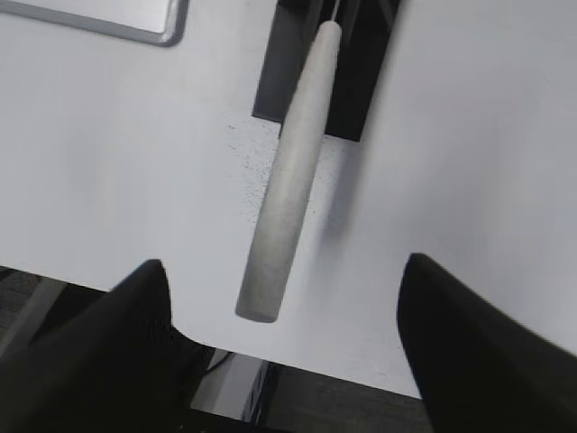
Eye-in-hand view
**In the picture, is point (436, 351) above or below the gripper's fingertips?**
In the picture, point (436, 351) is below the gripper's fingertips.

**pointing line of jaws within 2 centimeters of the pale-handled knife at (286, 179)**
Yes

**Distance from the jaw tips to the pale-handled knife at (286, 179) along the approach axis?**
Something like 2.5 inches.

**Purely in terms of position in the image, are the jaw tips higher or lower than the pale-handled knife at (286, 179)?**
The jaw tips are lower in the image.

